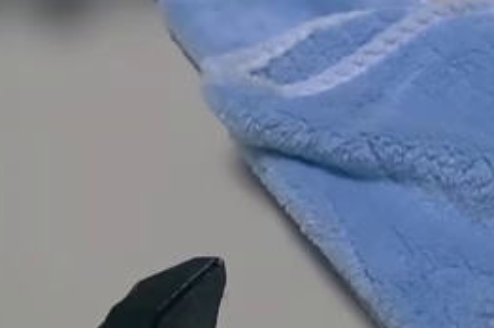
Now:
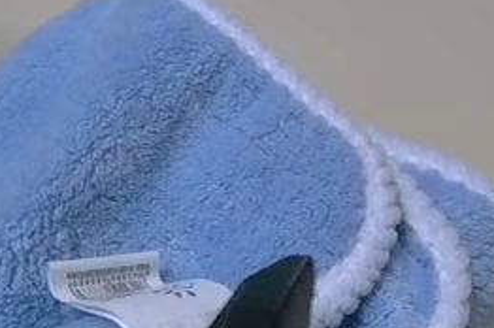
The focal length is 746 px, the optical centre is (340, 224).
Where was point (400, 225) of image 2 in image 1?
moved
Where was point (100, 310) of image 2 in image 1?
moved
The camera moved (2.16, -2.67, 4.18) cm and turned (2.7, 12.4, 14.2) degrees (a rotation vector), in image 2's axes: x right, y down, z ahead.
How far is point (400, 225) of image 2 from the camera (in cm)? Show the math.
Match in image 1: it moved, so can't triangulate
Depth ≈ 17.3 cm
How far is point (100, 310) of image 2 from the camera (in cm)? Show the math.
Match in image 1: it moved, so can't triangulate
Depth ≈ 14.5 cm
